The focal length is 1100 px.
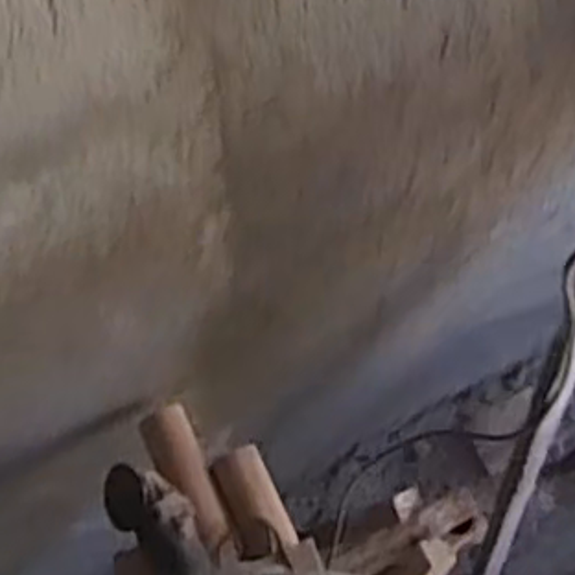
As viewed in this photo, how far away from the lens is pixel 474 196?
1.529 meters

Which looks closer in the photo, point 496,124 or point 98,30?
point 98,30

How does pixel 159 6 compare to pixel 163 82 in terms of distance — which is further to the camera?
pixel 163 82

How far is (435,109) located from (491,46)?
10.8 centimetres

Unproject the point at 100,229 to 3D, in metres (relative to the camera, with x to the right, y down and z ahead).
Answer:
(-0.186, -0.058, 1.086)

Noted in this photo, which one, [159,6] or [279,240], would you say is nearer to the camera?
[159,6]

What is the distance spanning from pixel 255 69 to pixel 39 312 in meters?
0.413

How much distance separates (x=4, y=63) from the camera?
78.3 cm

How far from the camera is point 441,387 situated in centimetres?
284.8

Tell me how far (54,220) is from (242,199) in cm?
23.7

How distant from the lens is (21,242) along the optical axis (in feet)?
3.377

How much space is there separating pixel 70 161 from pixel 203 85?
131 mm

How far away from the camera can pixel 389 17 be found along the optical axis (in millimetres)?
971

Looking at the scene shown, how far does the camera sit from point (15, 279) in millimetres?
1101

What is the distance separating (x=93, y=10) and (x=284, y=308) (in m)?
0.875

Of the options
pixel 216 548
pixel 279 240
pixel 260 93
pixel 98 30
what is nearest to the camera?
pixel 98 30

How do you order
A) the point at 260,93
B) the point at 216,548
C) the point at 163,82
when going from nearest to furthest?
the point at 163,82
the point at 260,93
the point at 216,548

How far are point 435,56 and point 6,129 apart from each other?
1.493 ft

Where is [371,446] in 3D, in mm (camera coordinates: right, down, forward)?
(205, 386, 2774)

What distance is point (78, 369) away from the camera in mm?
1439

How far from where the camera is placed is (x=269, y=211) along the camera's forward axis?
1240 millimetres

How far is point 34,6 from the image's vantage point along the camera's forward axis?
73.9cm

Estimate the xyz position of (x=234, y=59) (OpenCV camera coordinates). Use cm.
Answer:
(-4.5, -19.4, 92.2)
